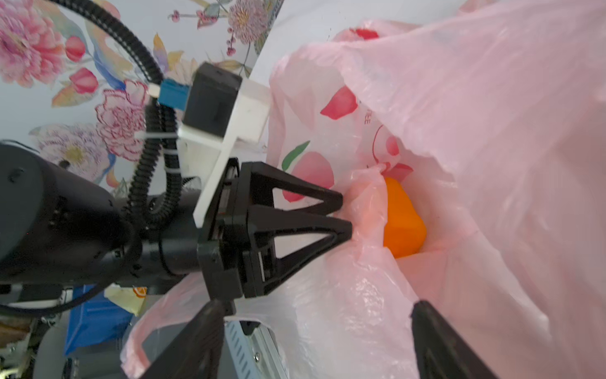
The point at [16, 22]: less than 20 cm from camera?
no
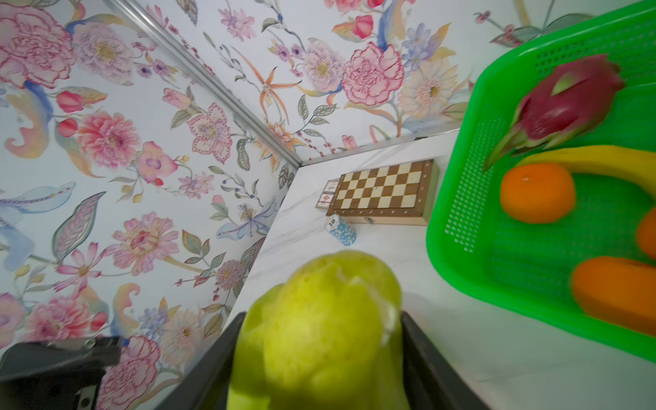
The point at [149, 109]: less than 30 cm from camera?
no
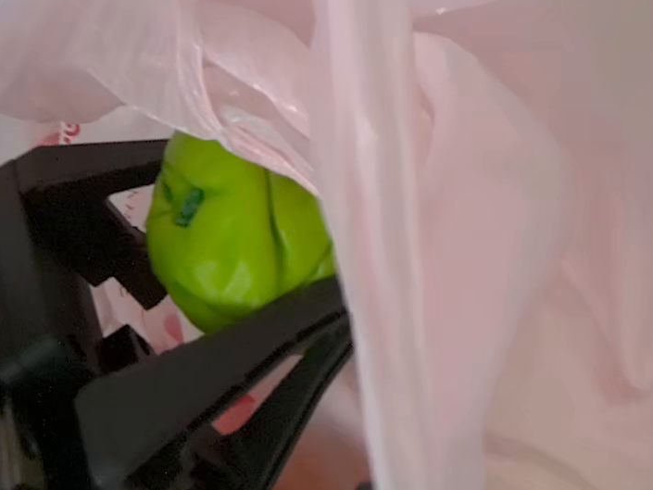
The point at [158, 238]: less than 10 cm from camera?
no
